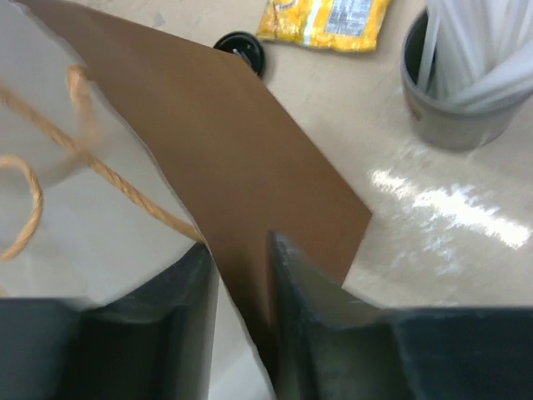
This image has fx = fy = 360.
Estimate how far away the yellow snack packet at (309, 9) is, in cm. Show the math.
True size ≈ 16.0 cm
Edges: (266, 9), (385, 9)
Size in pixels = 385 − 266 = 119 px
Depth = focal length × true size ÷ size in pixels = 360 × 16.0 ÷ 119 = 48.4 cm
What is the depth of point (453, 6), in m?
0.242
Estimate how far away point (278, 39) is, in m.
0.500
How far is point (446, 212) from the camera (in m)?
0.408
